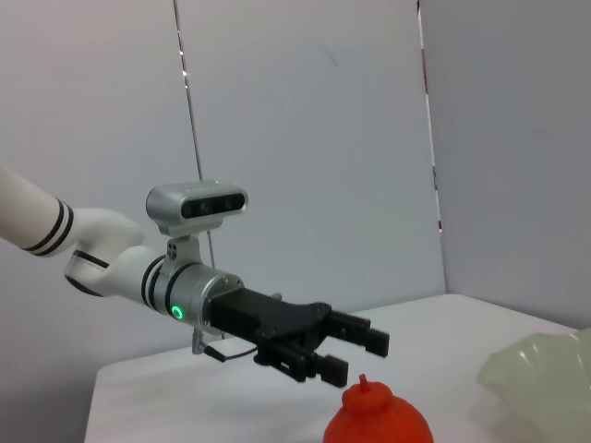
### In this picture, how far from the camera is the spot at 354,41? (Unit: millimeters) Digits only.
916

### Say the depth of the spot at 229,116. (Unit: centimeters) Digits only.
85.8

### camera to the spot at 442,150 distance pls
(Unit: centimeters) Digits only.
95.3

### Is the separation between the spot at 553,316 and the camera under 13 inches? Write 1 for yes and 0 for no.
0

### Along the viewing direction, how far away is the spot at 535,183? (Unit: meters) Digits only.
0.778

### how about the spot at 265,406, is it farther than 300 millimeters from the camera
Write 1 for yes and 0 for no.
1

